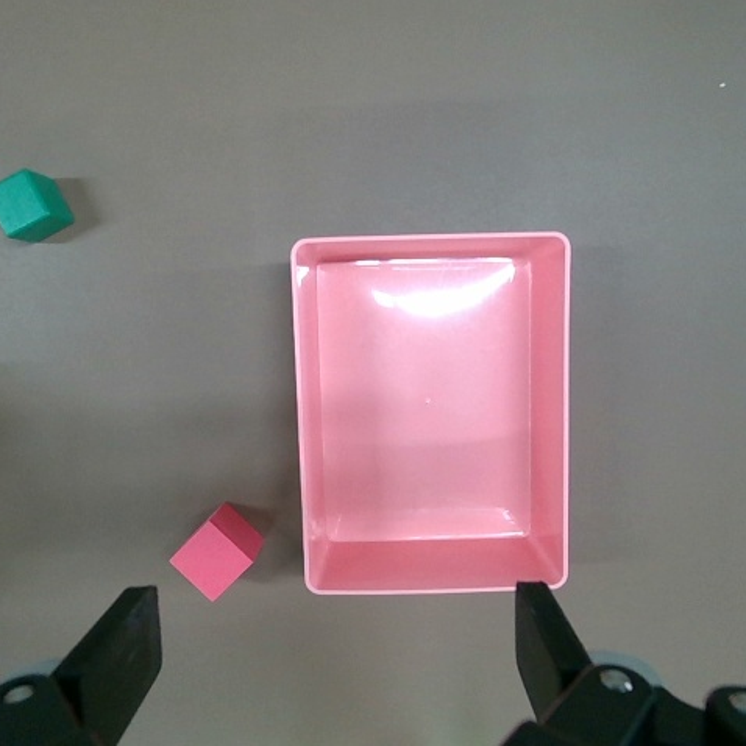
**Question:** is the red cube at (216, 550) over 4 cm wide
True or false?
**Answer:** True.

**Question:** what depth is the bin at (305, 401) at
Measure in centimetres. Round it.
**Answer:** Roughly 55 cm.

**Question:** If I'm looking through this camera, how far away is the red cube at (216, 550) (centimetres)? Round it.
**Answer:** Roughly 59 cm.

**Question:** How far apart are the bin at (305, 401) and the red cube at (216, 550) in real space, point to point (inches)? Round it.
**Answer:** Roughly 7 in.

